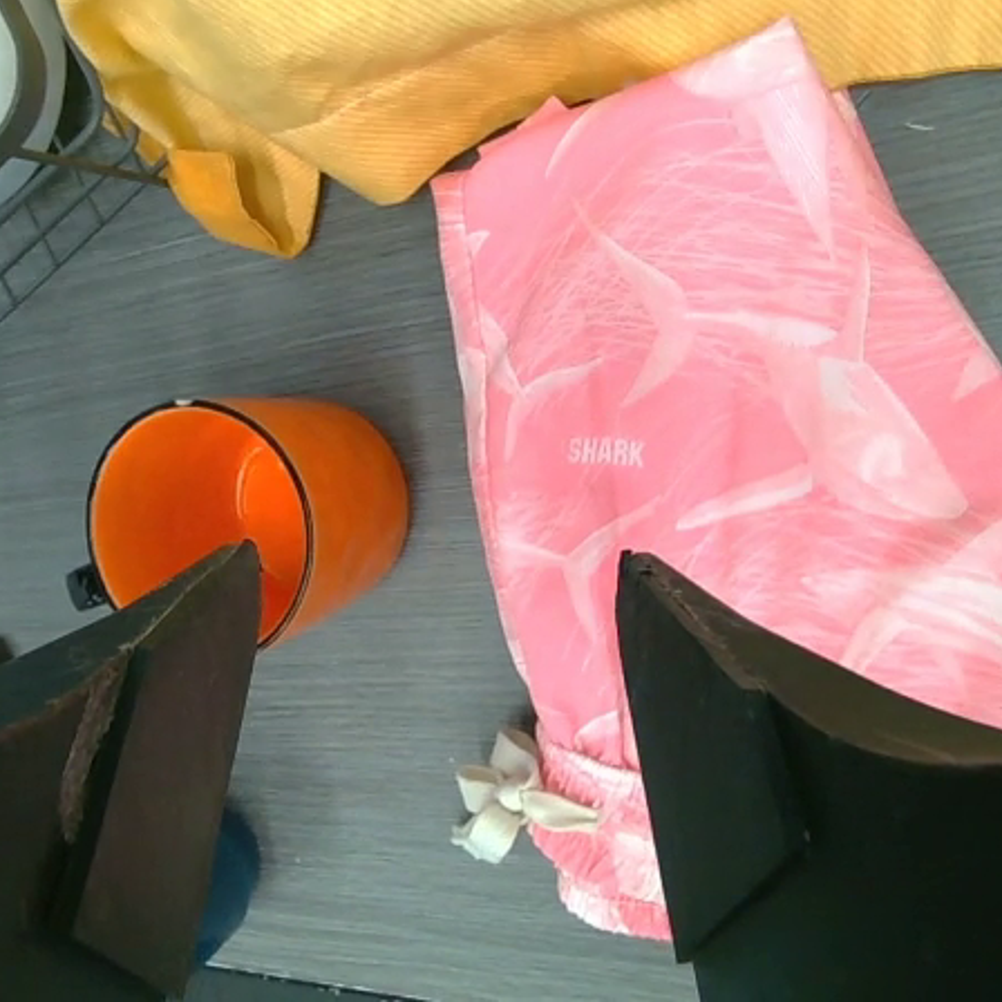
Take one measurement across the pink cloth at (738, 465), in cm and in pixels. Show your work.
True size ≈ 16.4 cm
Endpoints: (490, 573), (993, 355)
Apparent size = √((993 − 490)² + (573 − 355)²) = 548 px
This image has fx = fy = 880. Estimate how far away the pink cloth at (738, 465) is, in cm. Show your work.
Distance from the camera = focal length × true size / apparent size = 880 × 16.4 / 548 = 26.3 cm
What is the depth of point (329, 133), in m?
0.289
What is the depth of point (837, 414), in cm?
25.3
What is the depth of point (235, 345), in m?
0.369
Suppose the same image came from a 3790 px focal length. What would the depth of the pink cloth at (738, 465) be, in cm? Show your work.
Distance from the camera = focal length × true size / apparent size = 3790 × 16.4 / 548 = 113.4 cm
